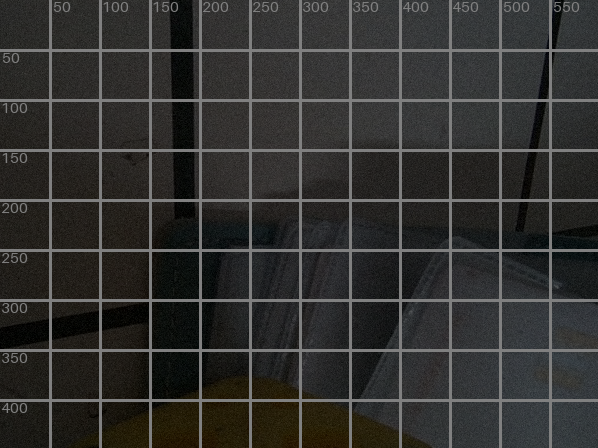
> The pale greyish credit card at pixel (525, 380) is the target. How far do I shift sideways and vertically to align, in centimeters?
4.9 right, 1.2 up
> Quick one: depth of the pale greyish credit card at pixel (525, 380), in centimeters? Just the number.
8.2
